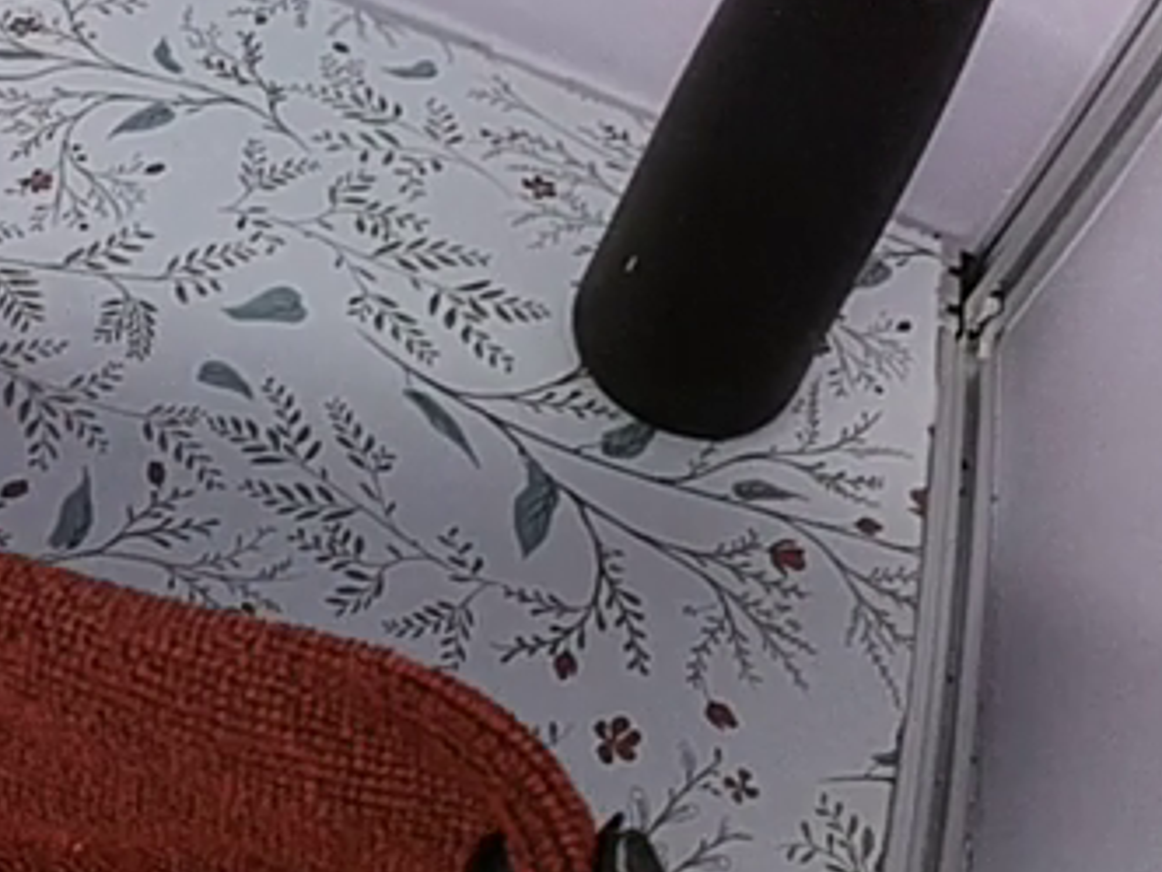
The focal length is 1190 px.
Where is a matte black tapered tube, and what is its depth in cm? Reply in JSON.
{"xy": [827, 64], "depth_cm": 34.3}
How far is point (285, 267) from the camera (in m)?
0.470
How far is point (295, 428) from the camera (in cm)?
42.2
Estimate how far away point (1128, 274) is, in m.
0.482
